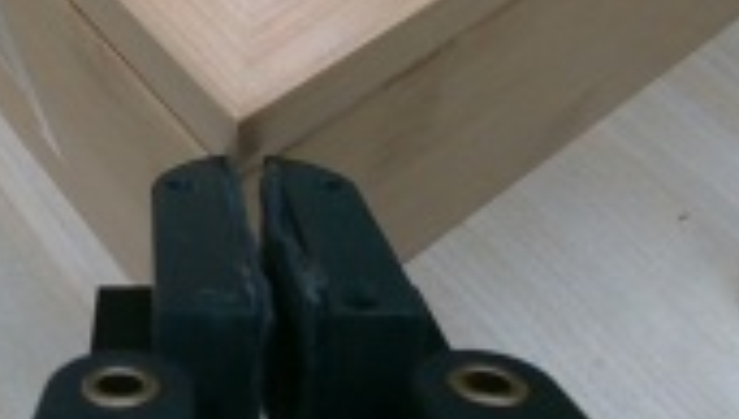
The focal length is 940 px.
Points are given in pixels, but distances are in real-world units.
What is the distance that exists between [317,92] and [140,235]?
6.9cm

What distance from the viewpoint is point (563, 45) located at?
0.150 m

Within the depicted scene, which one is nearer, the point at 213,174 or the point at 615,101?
the point at 213,174

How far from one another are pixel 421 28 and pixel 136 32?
0.110 feet

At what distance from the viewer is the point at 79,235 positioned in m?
0.182

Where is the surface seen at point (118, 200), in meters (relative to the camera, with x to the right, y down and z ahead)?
(-0.043, -0.001, 0.156)

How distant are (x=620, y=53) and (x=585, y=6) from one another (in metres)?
0.046

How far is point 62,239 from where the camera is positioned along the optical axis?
181mm

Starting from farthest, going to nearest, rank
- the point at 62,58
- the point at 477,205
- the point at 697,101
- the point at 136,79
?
the point at 697,101
the point at 477,205
the point at 62,58
the point at 136,79

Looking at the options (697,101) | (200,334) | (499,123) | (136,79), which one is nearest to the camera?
(200,334)

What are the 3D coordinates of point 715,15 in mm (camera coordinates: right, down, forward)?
(71, -42, 217)

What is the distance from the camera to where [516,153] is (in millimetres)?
187

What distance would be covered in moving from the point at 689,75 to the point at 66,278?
0.143 metres

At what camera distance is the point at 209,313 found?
0.073 metres

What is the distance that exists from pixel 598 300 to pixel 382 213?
60 millimetres

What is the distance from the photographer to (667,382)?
0.615 feet

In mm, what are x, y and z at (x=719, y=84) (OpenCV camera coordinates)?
(74, -28, 225)

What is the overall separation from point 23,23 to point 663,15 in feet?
0.379

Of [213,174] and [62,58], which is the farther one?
[62,58]

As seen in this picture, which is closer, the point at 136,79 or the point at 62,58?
the point at 136,79

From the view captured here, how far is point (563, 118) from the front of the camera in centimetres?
19.2

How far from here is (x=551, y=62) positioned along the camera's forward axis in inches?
6.02

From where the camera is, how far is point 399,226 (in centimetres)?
17.0
